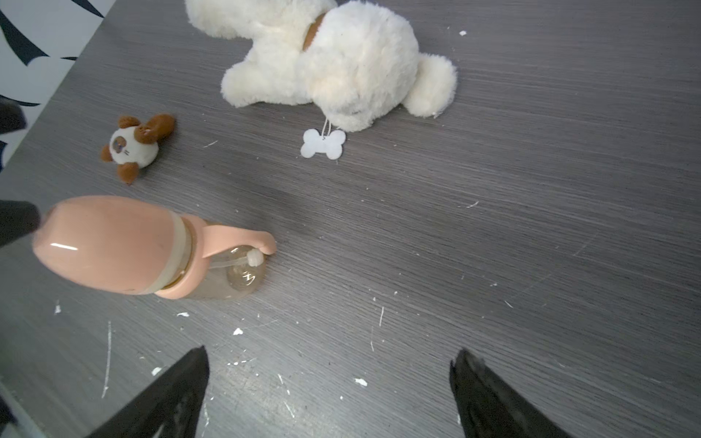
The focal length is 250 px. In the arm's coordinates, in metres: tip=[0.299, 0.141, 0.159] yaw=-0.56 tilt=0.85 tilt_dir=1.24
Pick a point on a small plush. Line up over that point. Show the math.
Small plush: pixel (132, 148)
Spot straight below the gripper: (378, 336)
Error right in the image: about -0.319 m
Error up in the image: about 0.215 m
Image right, in the arm's axes = (cos(yaw), sin(yaw)) = (cos(-0.56), sin(-0.56)) = (0.847, -0.531)
Image up, in the arm's axes = (-sin(yaw), cos(yaw)) = (0.531, 0.847)
Move = error right * image right + error up * image up = -0.319 * (0.847, -0.531) + 0.215 * (0.531, 0.847) = (-0.156, 0.351) m
Goal = tip + move = (0.299, 0.141) + (-0.156, 0.351) = (0.143, 0.492) m
Length of the move = sqrt((-0.156)^2 + 0.351^2) = 0.384 m
Already lined up (within 0.02 m)? 0.384 >= 0.02, so no
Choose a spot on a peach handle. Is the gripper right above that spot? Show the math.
Peach handle: pixel (222, 238)
Spot straight below the gripper: (378, 336)
Error right in the image: about -0.104 m
Error up in the image: about 0.067 m
Image right, in the arm's axes = (cos(yaw), sin(yaw)) = (cos(-0.56), sin(-0.56)) = (0.847, -0.531)
Image up, in the arm's axes = (-sin(yaw), cos(yaw)) = (0.531, 0.847)
Move = error right * image right + error up * image up = -0.104 * (0.847, -0.531) + 0.067 * (0.531, 0.847) = (-0.053, 0.112) m
Goal = tip + move = (0.299, 0.141) + (-0.053, 0.112) = (0.246, 0.253) m
Length of the move = sqrt((-0.053)^2 + 0.112^2) = 0.124 m
Lined up (within 0.02 m)? 0.124 >= 0.02, so no
